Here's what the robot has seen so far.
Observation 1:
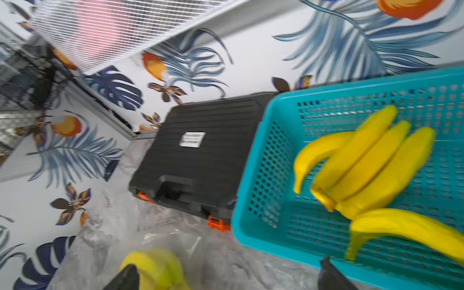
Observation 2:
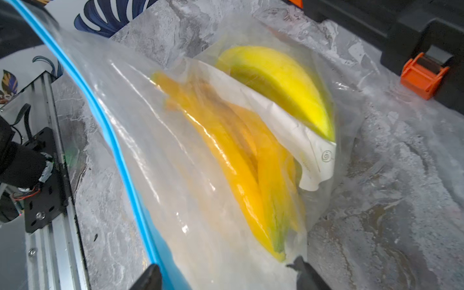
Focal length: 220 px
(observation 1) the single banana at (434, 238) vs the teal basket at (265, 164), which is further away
The teal basket, I'd say.
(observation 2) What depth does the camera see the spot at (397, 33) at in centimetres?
Depth: 25.2 centimetres.
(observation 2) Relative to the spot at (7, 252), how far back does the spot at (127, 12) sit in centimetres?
Just about 24.6 centimetres.
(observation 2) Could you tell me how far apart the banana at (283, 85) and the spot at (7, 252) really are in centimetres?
The distance is about 48.2 centimetres.
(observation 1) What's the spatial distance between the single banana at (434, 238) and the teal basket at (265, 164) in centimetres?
Looks like 22.4 centimetres.
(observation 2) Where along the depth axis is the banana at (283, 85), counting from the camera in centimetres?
Its depth is about 21.9 centimetres.
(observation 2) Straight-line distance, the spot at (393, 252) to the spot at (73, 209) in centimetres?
approx 43.6 centimetres
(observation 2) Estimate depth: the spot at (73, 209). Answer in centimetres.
Estimated at 34.9 centimetres.
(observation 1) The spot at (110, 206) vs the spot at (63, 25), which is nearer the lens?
The spot at (63, 25) is closer.
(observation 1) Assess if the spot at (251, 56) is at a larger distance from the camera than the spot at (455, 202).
yes
